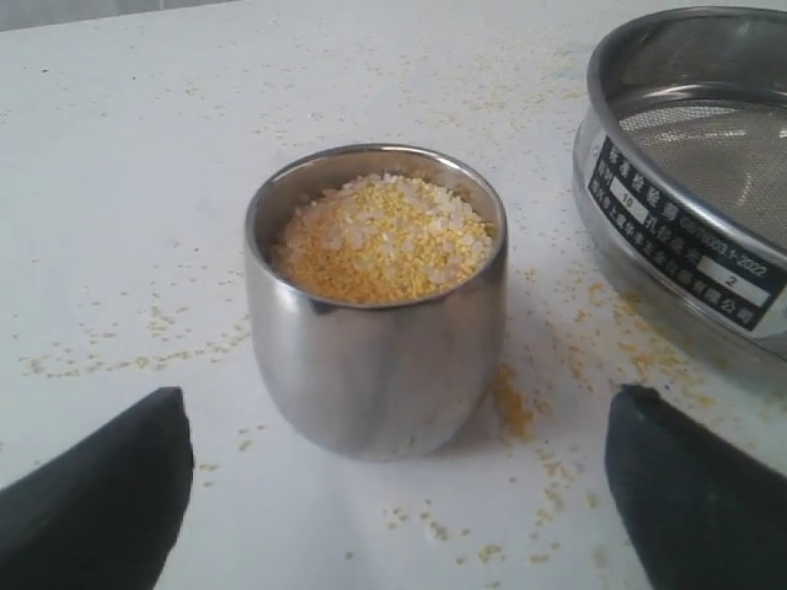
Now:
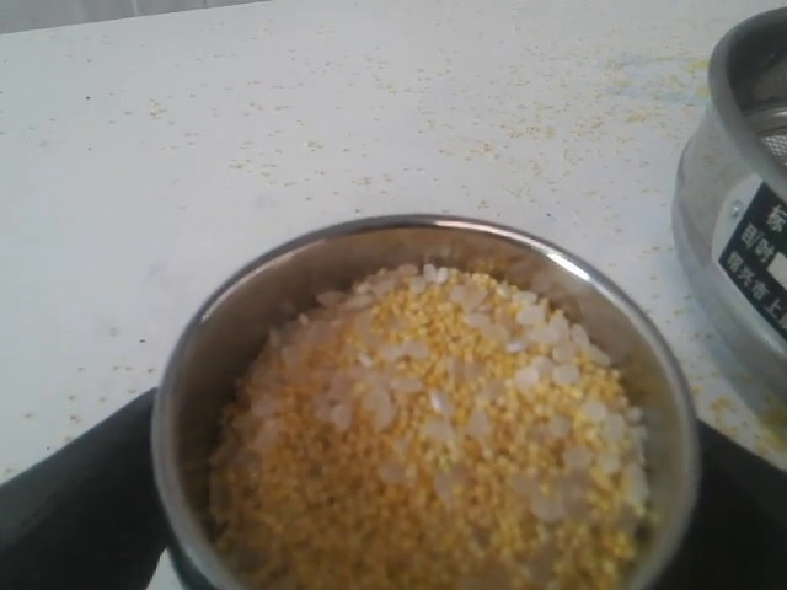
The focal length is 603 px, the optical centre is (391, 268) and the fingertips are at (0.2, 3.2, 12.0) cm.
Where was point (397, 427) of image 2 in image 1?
[364, 248]
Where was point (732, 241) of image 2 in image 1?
[594, 173]
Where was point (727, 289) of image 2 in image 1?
[591, 205]
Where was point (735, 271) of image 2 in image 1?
[595, 192]
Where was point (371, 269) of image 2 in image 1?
[353, 177]
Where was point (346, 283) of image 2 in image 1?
[338, 184]
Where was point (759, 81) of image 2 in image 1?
[625, 71]
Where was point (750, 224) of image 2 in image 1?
[602, 160]
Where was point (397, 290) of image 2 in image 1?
[368, 187]
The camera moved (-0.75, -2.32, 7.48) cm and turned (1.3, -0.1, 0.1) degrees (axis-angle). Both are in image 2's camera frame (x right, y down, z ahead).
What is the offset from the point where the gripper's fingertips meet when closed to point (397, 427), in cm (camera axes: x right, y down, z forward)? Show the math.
In image 1: (364, 248)
Lens distortion: small
Corrected for the turn = (364, 248) rotated by (-1.3, 0.1, -0.1) degrees = (365, 262)
Shift in y = 262 - 427 = -165 px
Pixels from centre = 262 - 268 = -6 px
Depth = (focal length * move down - pixels from centre * move ahead) / shift = (603 * (-2.32) - (-6) * 7.48) / (-165) = (-1398.96 - (-44.88)) / (-165) = -1354.08 / (-165) = 8.2 cm
Right of the camera = (x - centre x) * depth / focal length = (397 - 391) * 8.2 / 603 = 0.1 cm
Down from the camera = (y - centre y) * depth / focal length = (427 - 268) * 8.2 / 603 = 2.2 cm
Offset = (right, down, depth) - fingertips = (0.1, 2.2, 8.2) - (0.2, 3.2, 12.0) = (-0.1, -1.0, -3.8) cm
Is that point where the fingertips would close? no
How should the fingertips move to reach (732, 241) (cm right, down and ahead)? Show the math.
In image 1: (594, 173)
Lens distortion: small
Corrected for the turn = (594, 173) rotated by (-1.3, 0.1, -0.1) degrees = (594, 187)
Shift in x = 594 - 732 = -138 px
Pixels from centre = 594 - 391 = 203 px
Depth = (focal length * move right - pixels from centre * move ahead) / shift = (603 * (-0.75) - 203 * 7.48) / (-138) = (-452.25 - 1518.44) / (-138) = -1970.69 / (-138) = 14.3 cm
Right of the camera = (x - centre x) * depth / focal length = (732 - 391) * 14.3 / 603 = 8.1 cm
Down from the camera = (y - centre y) * depth / focal length = (241 - 268) * 14.3 / 603 = -0.6 cm
Offset = (right, down, depth) - fingertips = (8.1, -0.6, 14.3) - (0.2, 3.2, 12.0) = (7.9, -3.8, 2.3) cm
Is that point where the fingertips would close? no
